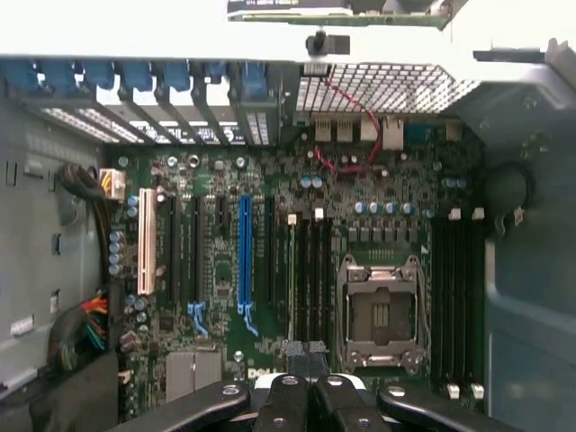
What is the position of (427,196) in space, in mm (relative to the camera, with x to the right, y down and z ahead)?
(125, -21, 314)

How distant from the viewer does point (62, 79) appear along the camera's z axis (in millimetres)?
189

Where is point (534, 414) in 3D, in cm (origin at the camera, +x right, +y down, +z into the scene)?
(17.8, 14.0, 25.3)

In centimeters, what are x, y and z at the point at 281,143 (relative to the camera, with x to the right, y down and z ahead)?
(-0.5, -6.7, 31.2)

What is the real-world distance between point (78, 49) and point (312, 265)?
0.222m

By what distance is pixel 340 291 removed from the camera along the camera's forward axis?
0.308 m

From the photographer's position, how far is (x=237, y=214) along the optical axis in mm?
309

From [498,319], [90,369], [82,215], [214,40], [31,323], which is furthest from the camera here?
[498,319]

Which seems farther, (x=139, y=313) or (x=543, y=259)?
(x=139, y=313)

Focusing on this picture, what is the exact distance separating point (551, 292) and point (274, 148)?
234 millimetres

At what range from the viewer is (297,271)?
30.7 cm

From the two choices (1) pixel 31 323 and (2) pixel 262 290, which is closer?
(1) pixel 31 323

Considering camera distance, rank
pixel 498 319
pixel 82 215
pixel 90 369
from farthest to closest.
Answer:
pixel 498 319, pixel 82 215, pixel 90 369

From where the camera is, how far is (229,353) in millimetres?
306

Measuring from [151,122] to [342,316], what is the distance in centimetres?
21.6

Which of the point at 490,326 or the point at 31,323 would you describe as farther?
the point at 490,326

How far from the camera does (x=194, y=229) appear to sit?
0.299m

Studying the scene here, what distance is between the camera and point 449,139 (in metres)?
0.291

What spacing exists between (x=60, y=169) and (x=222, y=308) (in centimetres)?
16.4

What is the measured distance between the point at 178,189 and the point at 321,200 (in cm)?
12.5

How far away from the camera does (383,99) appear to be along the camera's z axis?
0.248m

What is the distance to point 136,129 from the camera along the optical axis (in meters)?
0.259

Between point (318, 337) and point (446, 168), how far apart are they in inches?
7.37
